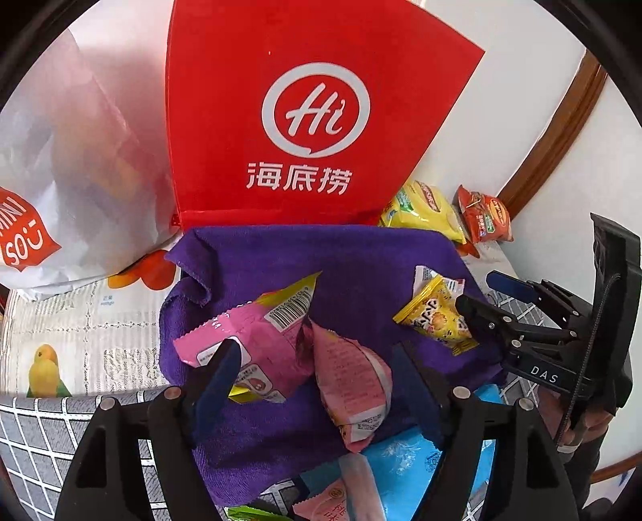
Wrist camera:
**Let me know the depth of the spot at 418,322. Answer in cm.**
23.0 centimeters

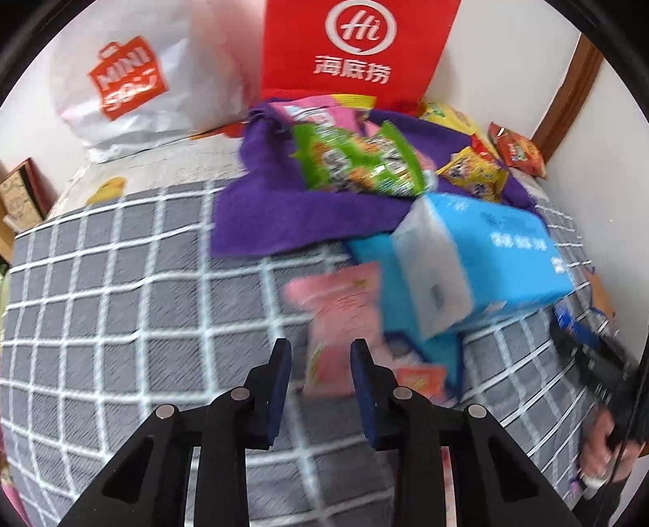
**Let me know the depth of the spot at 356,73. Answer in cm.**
25.4 centimeters

